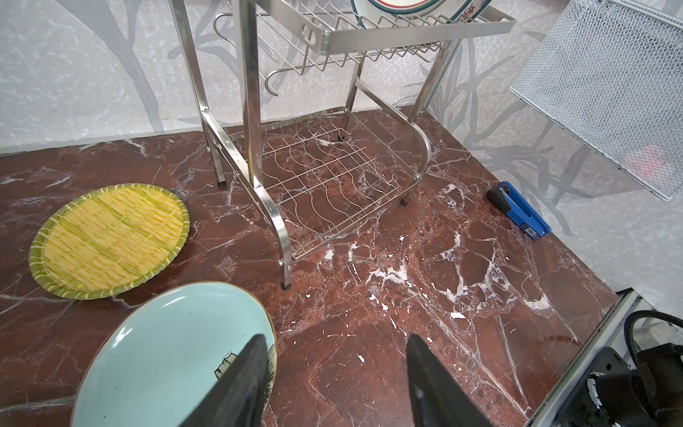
If I poke the round yellow ribbed plate @ (115, 236) on its right side, will it slide toward the centre of the photo?
1. yes 2. no
2
Suppose a sheet of paper hides the photo's right half. Would most of the round yellow ribbed plate @ (115, 236) be hidden?
1. no 2. yes
1
